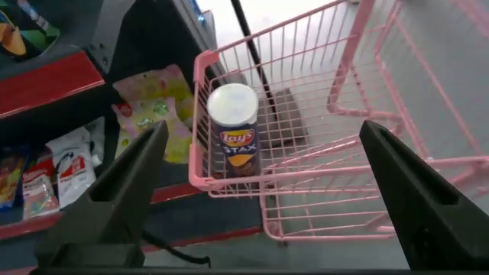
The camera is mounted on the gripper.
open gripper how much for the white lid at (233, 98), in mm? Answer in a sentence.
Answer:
The white lid at (233, 98) has a width of 69 millimeters.
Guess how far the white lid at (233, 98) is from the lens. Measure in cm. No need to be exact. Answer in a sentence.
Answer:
The camera sees the white lid at (233, 98) at a depth of 34 centimeters.
